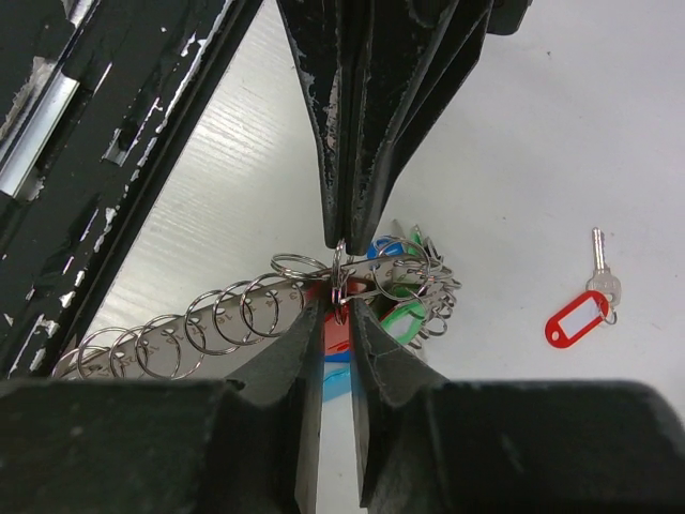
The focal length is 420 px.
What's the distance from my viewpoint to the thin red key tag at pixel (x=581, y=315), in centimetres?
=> In camera coordinates, the thin red key tag at pixel (x=581, y=315) has a depth of 27 centimetres.
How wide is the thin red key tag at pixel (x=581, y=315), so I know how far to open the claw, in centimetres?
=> The span of the thin red key tag at pixel (x=581, y=315) from edge to edge is 2 centimetres.
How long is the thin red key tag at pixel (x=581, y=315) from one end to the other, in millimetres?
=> In the real world, the longest dimension of the thin red key tag at pixel (x=581, y=315) is about 48 millimetres.
